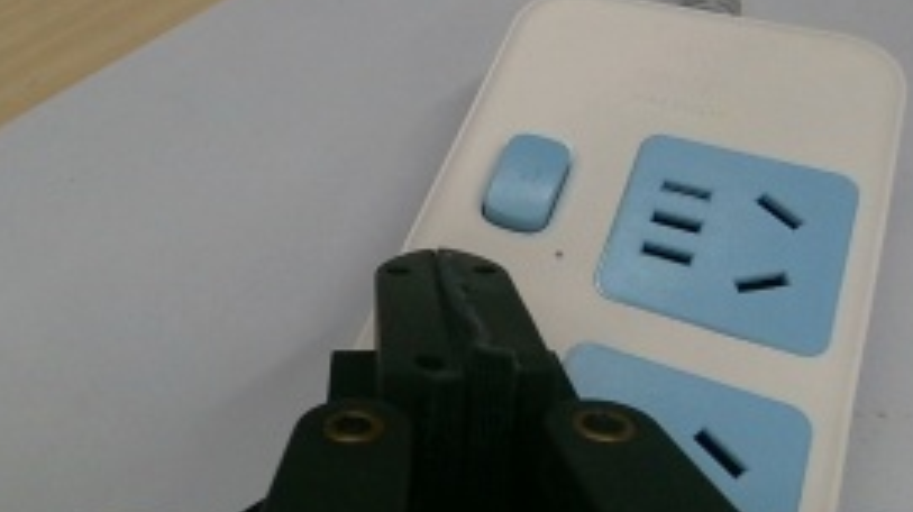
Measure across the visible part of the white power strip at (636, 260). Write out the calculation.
Physical size ≈ 7.1 cm
Edges: (415, 222), (870, 301)
Apparent size = √((870 − 415)² + (301 − 222)²) = 462 px
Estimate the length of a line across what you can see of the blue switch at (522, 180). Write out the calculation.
Physical size ≈ 1.1 cm
Edges: (497, 170), (556, 195)
Apparent size = √((556 − 497)² + (195 − 170)²) = 64 px
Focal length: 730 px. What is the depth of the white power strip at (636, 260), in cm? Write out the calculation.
Distance = focal length × physical size ÷ apparent size = 730 × 7.1 ÷ 462 = 11.2 cm
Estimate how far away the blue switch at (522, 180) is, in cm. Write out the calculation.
Distance = focal length × physical size ÷ apparent size = 730 × 1.1 ÷ 64 = 12.5 cm
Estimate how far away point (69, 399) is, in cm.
15.2
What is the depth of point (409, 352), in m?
0.083
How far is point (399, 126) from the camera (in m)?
0.174
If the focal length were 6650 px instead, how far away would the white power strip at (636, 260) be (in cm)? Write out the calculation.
Distance = focal length × physical size ÷ apparent size = 6650 × 7.1 ÷ 462 = 102.2 cm
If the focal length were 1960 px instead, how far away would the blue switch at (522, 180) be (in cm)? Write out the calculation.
Distance = focal length × physical size ÷ apparent size = 1960 × 1.1 ÷ 64 = 33.7 cm
